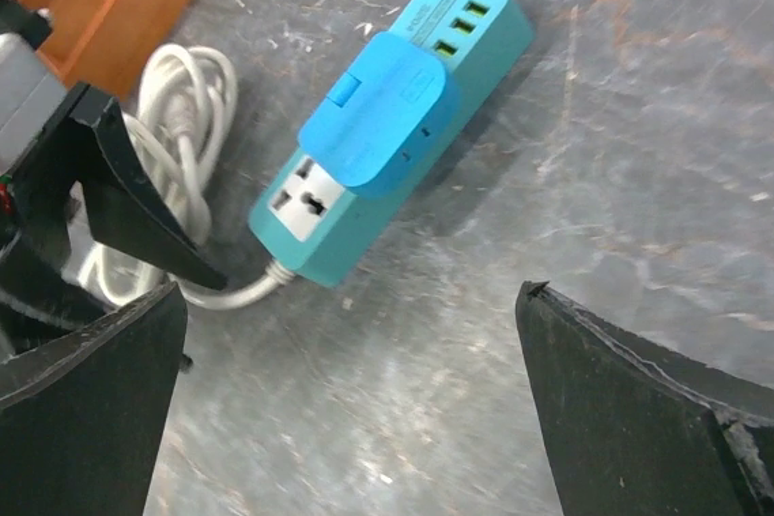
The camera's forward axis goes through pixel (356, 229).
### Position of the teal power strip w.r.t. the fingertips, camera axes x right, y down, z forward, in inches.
(-0.6, -0.8, 4.6)

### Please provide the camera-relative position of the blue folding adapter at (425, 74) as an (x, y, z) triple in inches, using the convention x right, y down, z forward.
(1.1, -2.5, 9.4)

